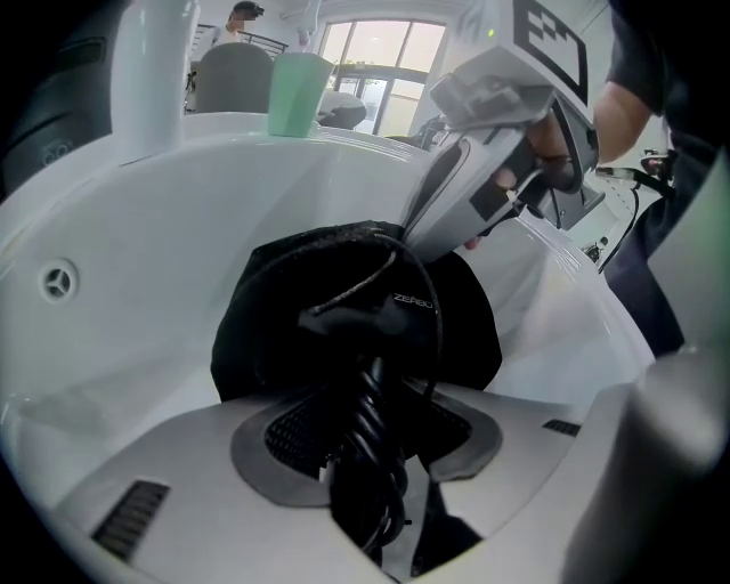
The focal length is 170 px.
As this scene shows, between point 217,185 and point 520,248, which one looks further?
point 520,248

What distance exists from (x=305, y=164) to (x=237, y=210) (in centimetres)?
9.2

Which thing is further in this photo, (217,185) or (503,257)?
(503,257)

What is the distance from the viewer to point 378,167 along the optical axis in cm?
18.0

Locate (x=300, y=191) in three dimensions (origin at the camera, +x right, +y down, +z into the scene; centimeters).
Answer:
(-7.2, -11.7, 17.1)

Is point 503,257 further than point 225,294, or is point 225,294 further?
point 503,257

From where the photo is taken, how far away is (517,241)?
15.4cm

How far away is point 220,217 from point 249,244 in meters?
0.039

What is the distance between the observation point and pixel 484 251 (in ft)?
0.573

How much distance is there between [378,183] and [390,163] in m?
0.028

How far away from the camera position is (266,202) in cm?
14.1

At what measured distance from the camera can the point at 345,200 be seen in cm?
21.1

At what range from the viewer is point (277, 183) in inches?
5.56

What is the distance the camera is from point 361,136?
0.640ft

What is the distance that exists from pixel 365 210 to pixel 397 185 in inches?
2.00

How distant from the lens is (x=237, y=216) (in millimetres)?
121

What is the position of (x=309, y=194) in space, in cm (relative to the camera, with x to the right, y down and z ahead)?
(-6.5, -12.0, 18.5)

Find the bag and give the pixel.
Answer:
(463,332)
